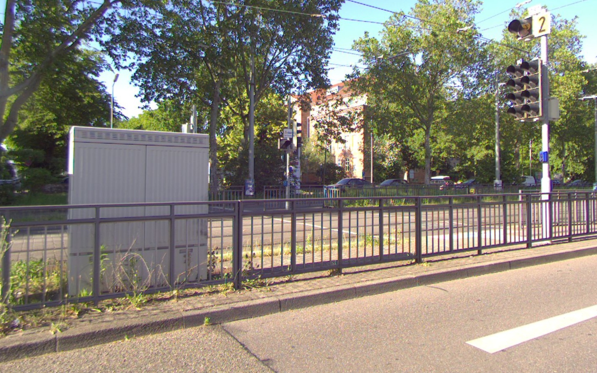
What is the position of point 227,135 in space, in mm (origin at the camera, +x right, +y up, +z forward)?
(-6956, 4780, 40487)

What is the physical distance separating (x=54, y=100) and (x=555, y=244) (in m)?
38.9

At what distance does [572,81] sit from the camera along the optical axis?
38.9m

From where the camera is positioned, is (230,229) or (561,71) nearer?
(230,229)

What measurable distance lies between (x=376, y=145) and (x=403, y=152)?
7.91m

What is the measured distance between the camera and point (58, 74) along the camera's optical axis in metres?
35.2

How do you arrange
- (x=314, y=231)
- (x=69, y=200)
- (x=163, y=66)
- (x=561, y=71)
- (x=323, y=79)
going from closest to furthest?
(x=69, y=200)
(x=314, y=231)
(x=163, y=66)
(x=323, y=79)
(x=561, y=71)

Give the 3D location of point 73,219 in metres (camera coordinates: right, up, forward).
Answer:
(-2.02, -0.29, 3.74)

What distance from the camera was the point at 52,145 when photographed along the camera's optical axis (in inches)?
1492

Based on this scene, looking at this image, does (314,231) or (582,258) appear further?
(314,231)

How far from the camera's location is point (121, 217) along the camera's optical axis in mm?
4031

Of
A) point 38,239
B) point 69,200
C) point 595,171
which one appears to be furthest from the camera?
point 595,171

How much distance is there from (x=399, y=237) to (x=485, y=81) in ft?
128

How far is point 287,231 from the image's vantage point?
373 inches

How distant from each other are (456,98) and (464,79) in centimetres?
860

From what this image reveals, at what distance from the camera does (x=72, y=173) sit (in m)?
4.04

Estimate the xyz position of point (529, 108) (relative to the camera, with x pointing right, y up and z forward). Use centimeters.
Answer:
(444, 145, 807)

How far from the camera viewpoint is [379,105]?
127 ft

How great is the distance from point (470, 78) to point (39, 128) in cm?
4025

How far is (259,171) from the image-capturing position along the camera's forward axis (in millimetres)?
25546

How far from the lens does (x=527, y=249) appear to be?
23.3 feet

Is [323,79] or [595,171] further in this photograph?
[595,171]

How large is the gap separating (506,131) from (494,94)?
20.5 ft
